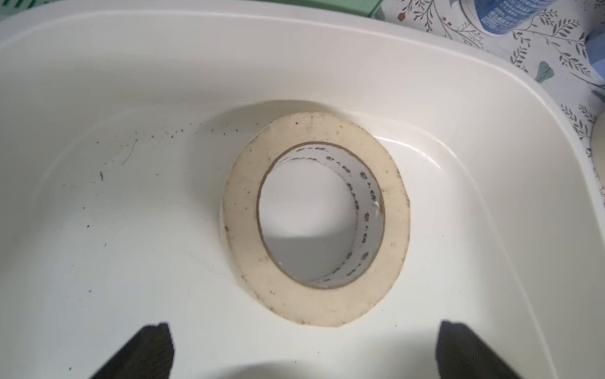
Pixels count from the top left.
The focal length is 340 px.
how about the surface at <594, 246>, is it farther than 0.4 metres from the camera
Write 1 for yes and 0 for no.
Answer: 0
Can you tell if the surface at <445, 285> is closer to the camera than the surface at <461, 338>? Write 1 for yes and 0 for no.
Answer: 0
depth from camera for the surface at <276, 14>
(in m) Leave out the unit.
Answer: 0.156
